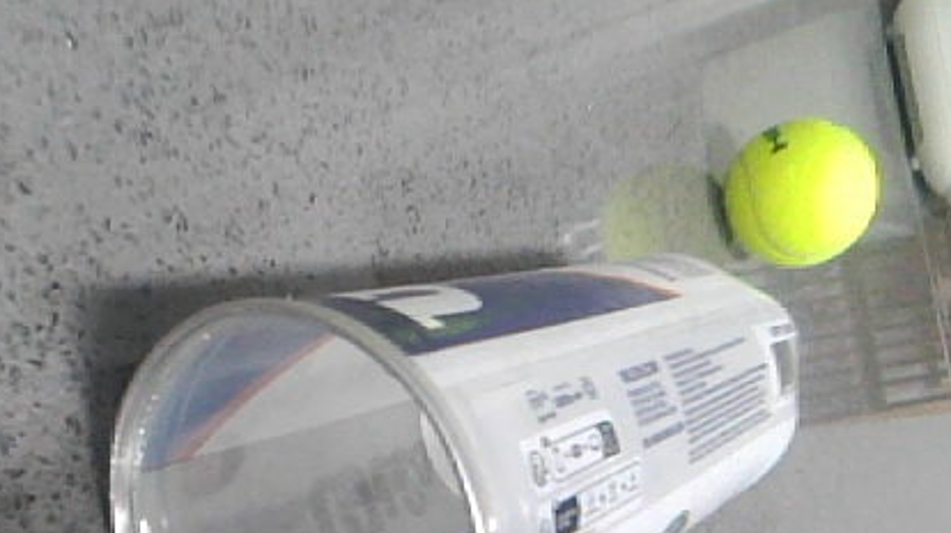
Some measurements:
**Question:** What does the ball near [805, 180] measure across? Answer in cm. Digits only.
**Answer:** 6.4

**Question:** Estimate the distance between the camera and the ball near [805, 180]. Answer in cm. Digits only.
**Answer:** 48.5

